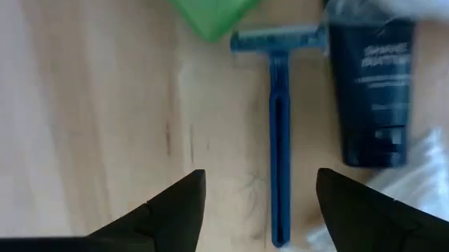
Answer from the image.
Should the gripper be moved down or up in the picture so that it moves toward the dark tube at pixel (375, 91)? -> Up
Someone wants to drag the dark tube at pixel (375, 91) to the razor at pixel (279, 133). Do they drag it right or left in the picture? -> Left
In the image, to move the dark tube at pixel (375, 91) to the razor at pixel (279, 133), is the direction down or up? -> Down
